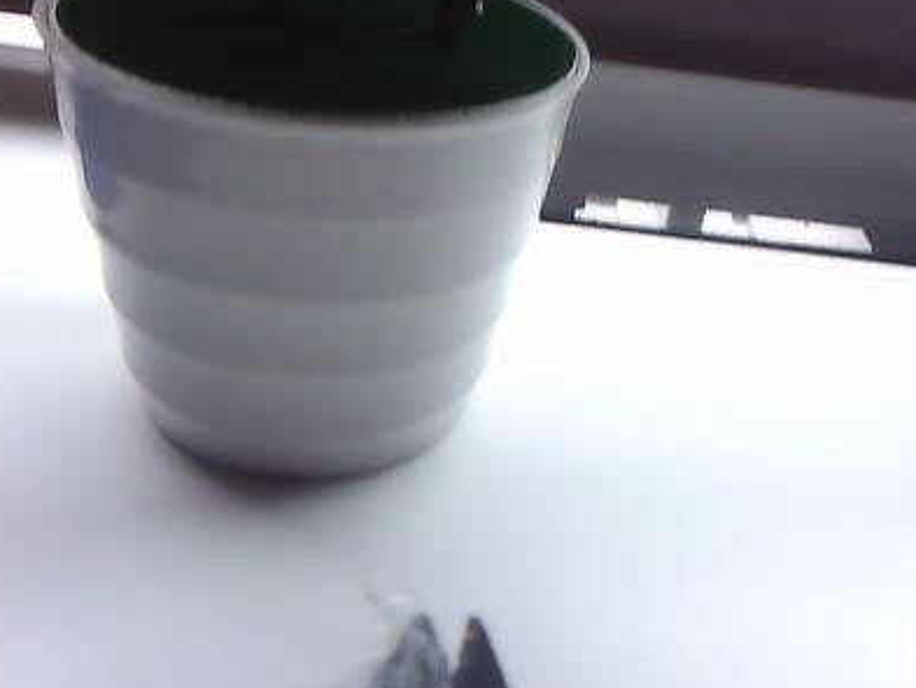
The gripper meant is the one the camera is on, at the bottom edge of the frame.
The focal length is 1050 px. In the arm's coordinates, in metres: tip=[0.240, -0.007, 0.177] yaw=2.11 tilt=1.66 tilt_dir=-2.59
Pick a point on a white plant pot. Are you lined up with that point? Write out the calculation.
White plant pot: pixel (306, 255)
Where the gripper would land, going straight down: below the picture
Offset right in the picture ≈ -0.053 m
Offset up in the picture ≈ 0.188 m
Picture right, in the arm's axes = (cos(yaw), sin(yaw)) = (cos(2.11), sin(2.11)) = (-0.513, 0.858)
Picture up, in the arm's axes = (-sin(yaw), cos(yaw)) = (-0.858, -0.513)
Move = offset right * picture right + offset up * picture up = -0.053 * (-0.513, 0.858) + 0.188 * (-0.858, -0.513) = (-0.134, -0.142) m
New position = tip + move = (0.240, -0.007) + (-0.134, -0.142) = (0.106, -0.149) m
Length of the move = sqrt((-0.134)^2 + (-0.142)^2) = 0.195 m
Lined up (within 0.02 m)? 0.195 >= 0.02, so no
